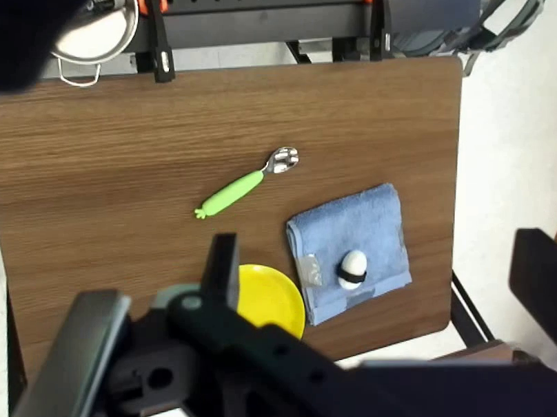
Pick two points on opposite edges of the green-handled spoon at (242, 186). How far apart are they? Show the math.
Real span: about 15.1 cm
Edges: (196, 217), (297, 150)
Span in the image = sqrt((297 - 196)^2 + (217 - 150)^2) = 121 px
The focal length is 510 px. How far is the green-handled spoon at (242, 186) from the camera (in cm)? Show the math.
Depth = focal length * real span / span in the image = 510 * 15.1 / 121 = 63.6 cm
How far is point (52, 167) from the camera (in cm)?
55.6
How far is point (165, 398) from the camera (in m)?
0.101
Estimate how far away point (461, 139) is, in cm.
162.8
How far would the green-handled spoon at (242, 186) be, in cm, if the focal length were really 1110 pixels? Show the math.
Depth = focal length * real span / span in the image = 1110 * 15.1 / 121 = 138.5 cm
